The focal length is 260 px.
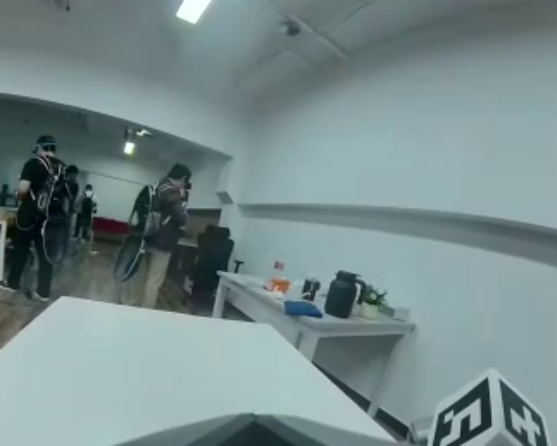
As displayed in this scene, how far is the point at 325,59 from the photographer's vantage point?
2.593 m

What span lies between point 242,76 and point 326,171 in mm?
1881

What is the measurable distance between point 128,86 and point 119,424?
3.564 meters

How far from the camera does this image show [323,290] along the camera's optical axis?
196.3 cm

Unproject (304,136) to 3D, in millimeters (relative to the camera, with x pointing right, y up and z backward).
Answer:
(272, 902, -2753)

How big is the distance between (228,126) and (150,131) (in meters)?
1.013

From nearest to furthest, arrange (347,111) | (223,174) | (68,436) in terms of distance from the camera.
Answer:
(68,436) < (347,111) < (223,174)

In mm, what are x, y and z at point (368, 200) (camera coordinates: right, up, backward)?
(692, 186, -2021)

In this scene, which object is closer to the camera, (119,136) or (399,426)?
(399,426)

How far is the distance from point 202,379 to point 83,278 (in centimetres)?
353.0

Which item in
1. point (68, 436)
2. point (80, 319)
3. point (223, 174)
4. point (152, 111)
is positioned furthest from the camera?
point (223, 174)

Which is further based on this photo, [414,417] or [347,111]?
[347,111]

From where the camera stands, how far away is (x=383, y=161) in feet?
6.502

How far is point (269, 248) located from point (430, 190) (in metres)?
1.793

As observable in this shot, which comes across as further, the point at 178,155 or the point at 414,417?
the point at 178,155

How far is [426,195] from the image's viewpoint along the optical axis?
1676 millimetres

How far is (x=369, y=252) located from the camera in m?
2.039

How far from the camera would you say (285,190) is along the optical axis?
283.2cm

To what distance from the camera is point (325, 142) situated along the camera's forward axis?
98.43 inches

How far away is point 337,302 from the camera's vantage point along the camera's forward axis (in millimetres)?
1189

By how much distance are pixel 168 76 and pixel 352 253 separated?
118.25 inches

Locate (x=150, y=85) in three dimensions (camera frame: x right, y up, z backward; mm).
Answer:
(-1493, 1753, -2915)

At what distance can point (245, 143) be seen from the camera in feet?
11.949
